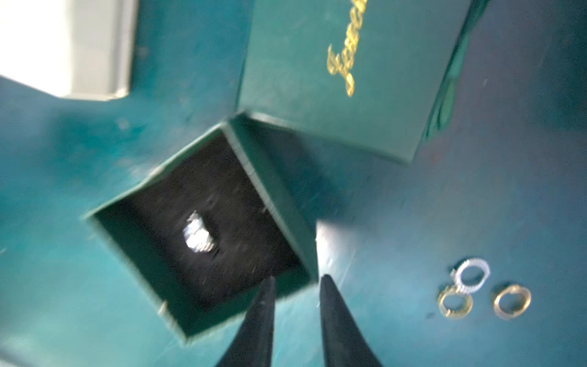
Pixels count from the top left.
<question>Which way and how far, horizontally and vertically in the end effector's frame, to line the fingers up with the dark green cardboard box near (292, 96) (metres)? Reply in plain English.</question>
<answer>The in-plane displacement from the gripper axis to the dark green cardboard box near (292, 96) amounts to 0.005 m left and 0.077 m up.</answer>
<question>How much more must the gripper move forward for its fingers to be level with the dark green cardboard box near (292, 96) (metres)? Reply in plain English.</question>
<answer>To be level with the dark green cardboard box near (292, 96), the gripper must still advance 0.033 m.</answer>
